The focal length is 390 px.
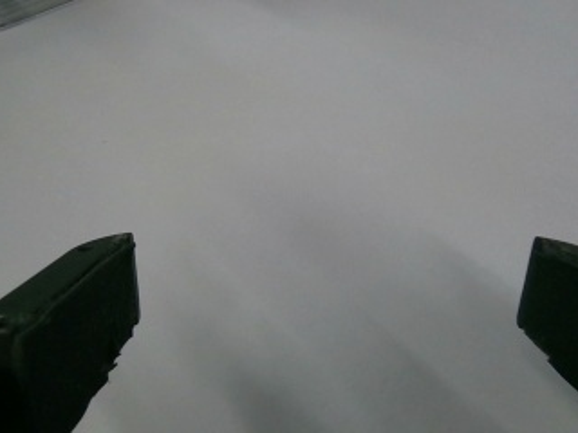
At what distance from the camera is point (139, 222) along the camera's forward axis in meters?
0.162

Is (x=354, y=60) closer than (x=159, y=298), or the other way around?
(x=159, y=298)

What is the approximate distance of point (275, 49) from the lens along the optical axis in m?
0.236

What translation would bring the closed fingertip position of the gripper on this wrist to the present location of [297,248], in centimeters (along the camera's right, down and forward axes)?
(-0.6, 0.6, 3.8)

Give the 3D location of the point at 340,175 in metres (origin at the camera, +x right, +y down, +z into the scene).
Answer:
(0.022, -0.018, 0.172)

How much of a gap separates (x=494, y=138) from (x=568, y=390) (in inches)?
4.36

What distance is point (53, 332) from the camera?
62 mm

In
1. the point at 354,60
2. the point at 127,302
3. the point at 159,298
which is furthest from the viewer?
the point at 354,60

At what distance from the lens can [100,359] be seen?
0.074 metres

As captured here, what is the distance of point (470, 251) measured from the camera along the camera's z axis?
0.476 ft

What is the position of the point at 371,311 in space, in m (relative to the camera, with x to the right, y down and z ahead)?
(0.028, 0.032, 0.133)

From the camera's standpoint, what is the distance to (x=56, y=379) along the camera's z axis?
62mm

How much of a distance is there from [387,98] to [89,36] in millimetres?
201

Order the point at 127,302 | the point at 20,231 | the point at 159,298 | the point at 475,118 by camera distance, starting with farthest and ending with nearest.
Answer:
the point at 475,118, the point at 20,231, the point at 159,298, the point at 127,302

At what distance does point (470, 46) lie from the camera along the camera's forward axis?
228 millimetres

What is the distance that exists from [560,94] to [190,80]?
0.196 metres

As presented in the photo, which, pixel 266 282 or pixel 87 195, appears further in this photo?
pixel 87 195

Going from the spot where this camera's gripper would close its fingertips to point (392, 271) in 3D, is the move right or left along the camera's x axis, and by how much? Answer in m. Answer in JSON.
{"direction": "right", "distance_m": 0.029}

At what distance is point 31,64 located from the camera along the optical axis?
242 millimetres

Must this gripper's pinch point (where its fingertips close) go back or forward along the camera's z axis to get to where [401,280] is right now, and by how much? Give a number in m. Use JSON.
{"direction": "forward", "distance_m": 0.027}

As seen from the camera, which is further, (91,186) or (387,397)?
(91,186)

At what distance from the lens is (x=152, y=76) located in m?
0.227

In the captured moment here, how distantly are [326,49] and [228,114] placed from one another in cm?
7.8

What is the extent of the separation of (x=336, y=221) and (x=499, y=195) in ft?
0.223

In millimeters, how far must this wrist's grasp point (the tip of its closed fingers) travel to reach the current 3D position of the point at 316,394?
48

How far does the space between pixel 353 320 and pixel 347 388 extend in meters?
0.022

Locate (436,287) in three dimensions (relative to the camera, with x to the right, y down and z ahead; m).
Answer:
(0.051, 0.025, 0.137)
